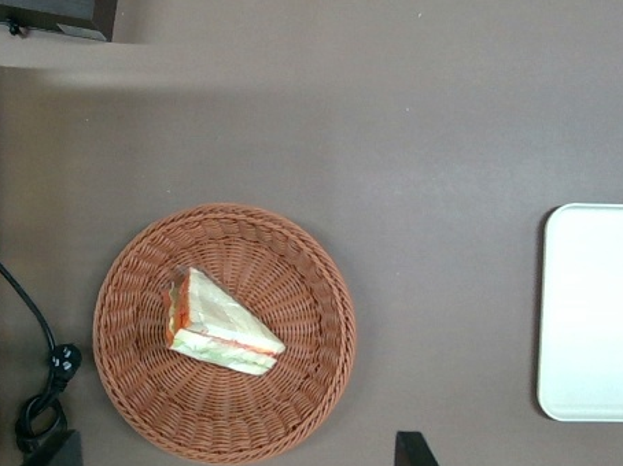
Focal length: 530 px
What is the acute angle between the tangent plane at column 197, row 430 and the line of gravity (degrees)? 44
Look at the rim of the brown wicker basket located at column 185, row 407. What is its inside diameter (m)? 0.275
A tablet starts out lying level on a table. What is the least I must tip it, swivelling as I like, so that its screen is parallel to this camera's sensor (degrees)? 4
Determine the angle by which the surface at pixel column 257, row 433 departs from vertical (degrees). 42
